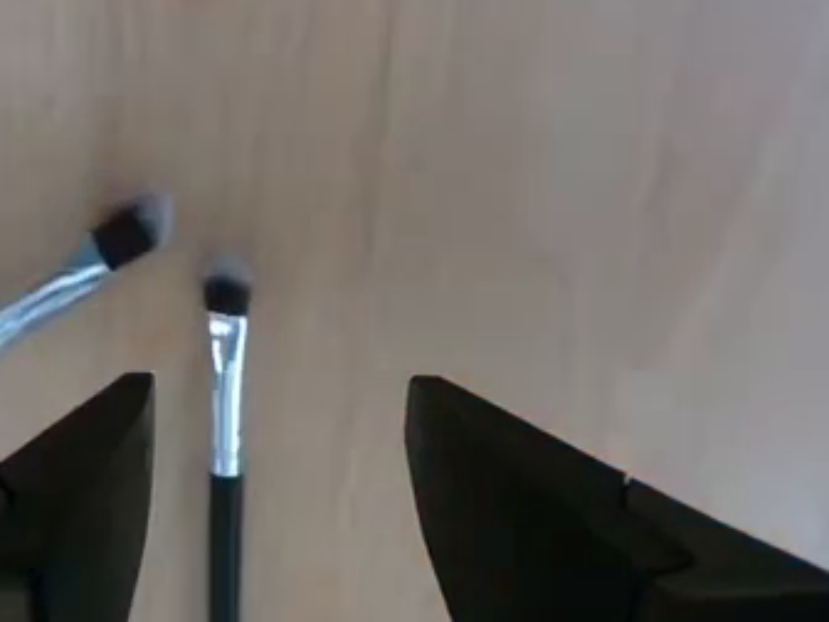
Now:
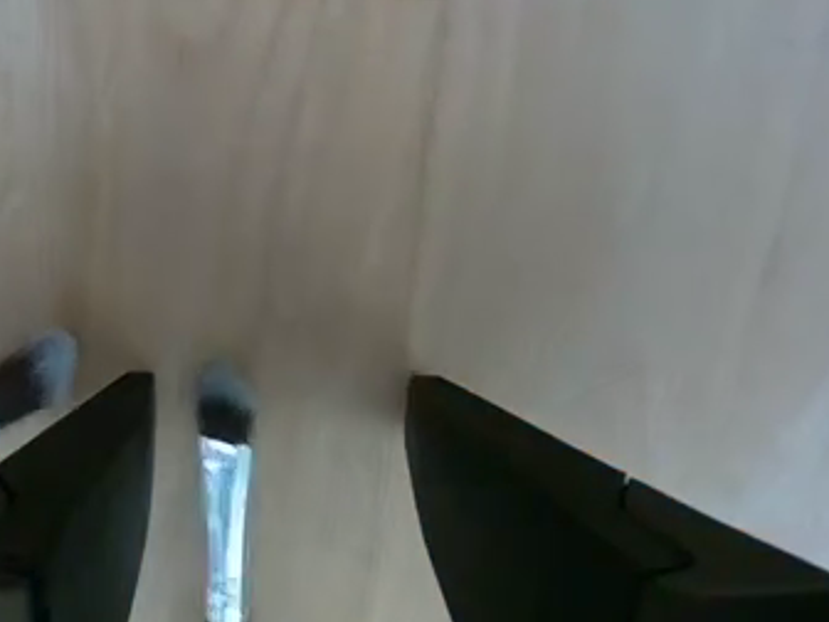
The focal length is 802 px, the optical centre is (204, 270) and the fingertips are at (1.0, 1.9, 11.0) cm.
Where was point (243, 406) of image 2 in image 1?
[240, 281]
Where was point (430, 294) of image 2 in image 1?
[390, 191]
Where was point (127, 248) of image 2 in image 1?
[148, 153]
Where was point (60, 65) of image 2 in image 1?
[96, 3]
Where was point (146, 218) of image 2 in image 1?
[164, 128]
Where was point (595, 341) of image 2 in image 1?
[519, 237]
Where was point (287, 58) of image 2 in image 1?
out of view
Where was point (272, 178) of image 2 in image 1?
[264, 93]
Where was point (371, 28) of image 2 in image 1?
out of view
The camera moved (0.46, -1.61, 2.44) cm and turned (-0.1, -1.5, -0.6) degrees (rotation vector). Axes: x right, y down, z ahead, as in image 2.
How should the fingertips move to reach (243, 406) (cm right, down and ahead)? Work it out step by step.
Match in image 1: (240, 281)
Lens distortion: small
Corrected for the turn = (240, 281) rotated by (0.1, 1.5, 0.6) degrees = (261, 280)
Shift in y = 280 - 406 = -126 px
Pixels from centre = 280 - 270 = 10 px
Depth = (focal length × move down - pixels from centre × move ahead) / shift = (802 × (-1.61) - 10 × 2.44) / (-126) = (-1291.22 - 24.4) / (-126) = -1315.62 / (-126) = 10.4 cm
Right of the camera = (x - centre x) × depth / focal length = (243 - 204) × 10.4 / 802 = 0.5 cm
Down from the camera = (y - centre y) × depth / focal length = (406 - 270) × 10.4 / 802 = 1.8 cm
From the fingertips = (right, down, depth) - fingertips = (0.5, 1.8, 10.4) - (1.0, 1.9, 11.0) = (-0.5, -0.1, -0.6) cm
Between the fingers? yes
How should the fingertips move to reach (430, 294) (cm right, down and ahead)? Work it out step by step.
Match in image 1: (390, 191)
Lens distortion: small
Corrected for the turn = (390, 191) rotated by (0.1, 1.5, 0.6) degrees = (413, 191)
Shift in y = 191 - 294 = -103 px
Pixels from centre = 191 - 270 = -79 px
Depth = (focal length × move down - pixels from centre × move ahead) / shift = (802 × (-1.61) - (-79) × 2.44) / (-103) = (-1291.22 - (-192.76)) / (-103) = -1098.46 / (-103) = 10.7 cm
Right of the camera = (x - centre x) × depth / focal length = (430 - 204) × 10.7 / 802 = 3.0 cm
Down from the camera = (y - centre y) × depth / focal length = (294 - 270) × 10.7 / 802 = 0.3 cm
From the fingertips = (right, down, depth) - fingertips = (3.0, 0.3, 10.7) - (1.0, 1.9, 11.0) = (2.0, -1.6, -0.3) cm
Between the fingers? maybe
